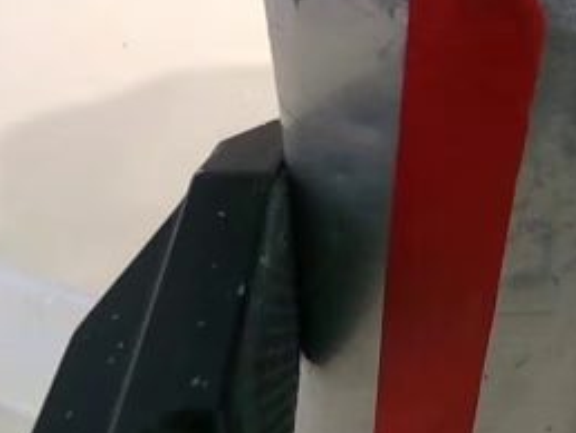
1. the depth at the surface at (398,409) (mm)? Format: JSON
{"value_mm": 83}
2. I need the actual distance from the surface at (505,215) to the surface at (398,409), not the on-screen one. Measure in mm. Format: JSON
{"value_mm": 24}
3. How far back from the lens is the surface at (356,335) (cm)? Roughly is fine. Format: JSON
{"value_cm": 8}
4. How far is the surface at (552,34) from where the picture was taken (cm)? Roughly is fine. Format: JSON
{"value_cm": 6}
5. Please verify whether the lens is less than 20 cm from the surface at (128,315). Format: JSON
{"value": true}
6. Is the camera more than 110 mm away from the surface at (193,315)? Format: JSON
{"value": false}
